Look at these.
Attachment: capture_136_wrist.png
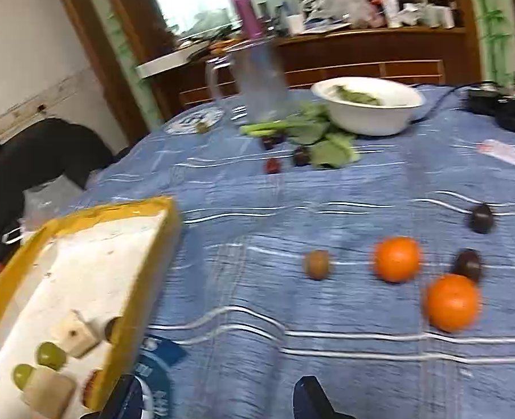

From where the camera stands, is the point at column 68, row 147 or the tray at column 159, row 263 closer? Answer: The tray at column 159, row 263
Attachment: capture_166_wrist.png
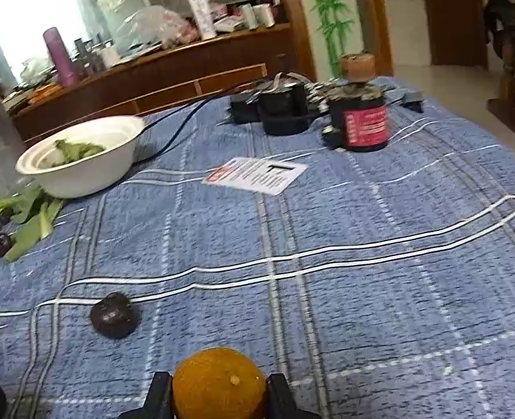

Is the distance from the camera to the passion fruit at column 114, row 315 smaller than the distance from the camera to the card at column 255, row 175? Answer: Yep
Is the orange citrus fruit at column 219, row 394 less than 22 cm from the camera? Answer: Yep
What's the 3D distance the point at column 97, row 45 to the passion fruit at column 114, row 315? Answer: 113.5 cm
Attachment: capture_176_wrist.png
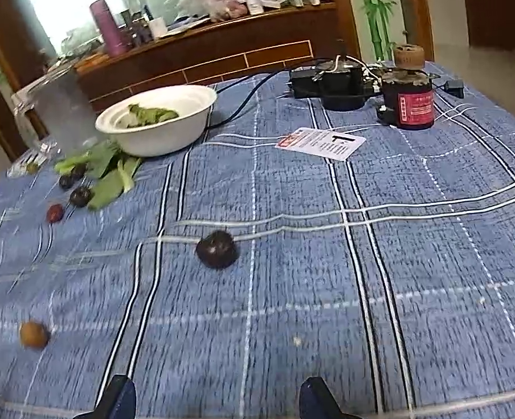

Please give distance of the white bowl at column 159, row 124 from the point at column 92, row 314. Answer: 21.4 cm
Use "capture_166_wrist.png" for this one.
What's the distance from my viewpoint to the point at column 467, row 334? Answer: 13.9 cm
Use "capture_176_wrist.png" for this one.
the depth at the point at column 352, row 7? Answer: 96.5 cm
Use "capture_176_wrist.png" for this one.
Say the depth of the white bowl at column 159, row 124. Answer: 36.0 cm
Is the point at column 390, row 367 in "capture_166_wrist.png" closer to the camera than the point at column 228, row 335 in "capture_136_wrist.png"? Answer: Yep
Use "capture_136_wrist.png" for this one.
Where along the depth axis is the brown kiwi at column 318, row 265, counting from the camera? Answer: 24.9 cm
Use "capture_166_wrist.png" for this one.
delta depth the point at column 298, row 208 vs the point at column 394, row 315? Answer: 9.3 cm
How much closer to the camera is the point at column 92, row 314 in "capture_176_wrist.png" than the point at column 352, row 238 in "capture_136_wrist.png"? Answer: 4.4 cm
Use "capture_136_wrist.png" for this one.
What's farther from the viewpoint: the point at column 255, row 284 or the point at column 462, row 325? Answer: The point at column 255, row 284
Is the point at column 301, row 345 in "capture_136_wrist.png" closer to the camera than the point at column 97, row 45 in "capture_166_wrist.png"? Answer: Yep
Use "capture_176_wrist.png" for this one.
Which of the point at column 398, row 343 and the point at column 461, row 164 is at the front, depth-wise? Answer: The point at column 398, row 343
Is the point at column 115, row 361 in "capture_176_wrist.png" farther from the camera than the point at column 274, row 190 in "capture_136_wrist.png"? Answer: Nope
